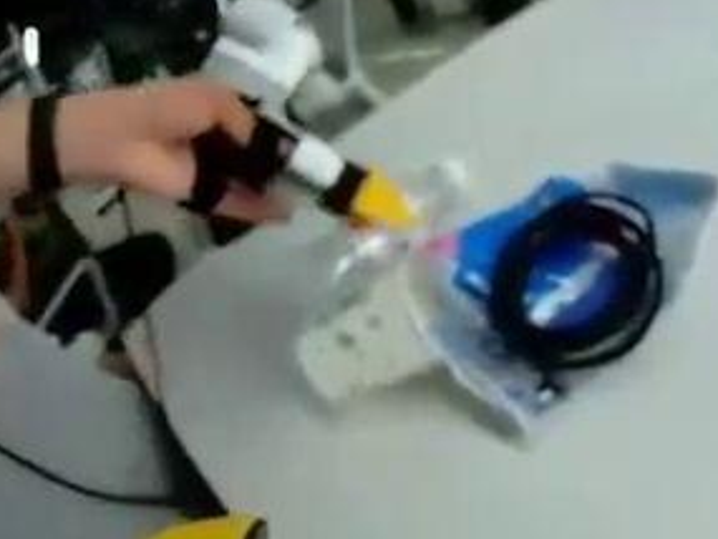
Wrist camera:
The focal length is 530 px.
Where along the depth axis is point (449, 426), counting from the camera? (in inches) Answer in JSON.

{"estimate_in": 11.1}

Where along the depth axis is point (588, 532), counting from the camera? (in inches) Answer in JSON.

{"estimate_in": 7.8}

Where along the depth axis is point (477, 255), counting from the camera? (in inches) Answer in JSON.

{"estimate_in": 13.7}

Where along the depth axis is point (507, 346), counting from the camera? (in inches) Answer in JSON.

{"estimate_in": 10.9}

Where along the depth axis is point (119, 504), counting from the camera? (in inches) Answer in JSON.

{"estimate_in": 13.9}

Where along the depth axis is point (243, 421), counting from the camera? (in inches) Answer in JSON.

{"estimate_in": 14.6}

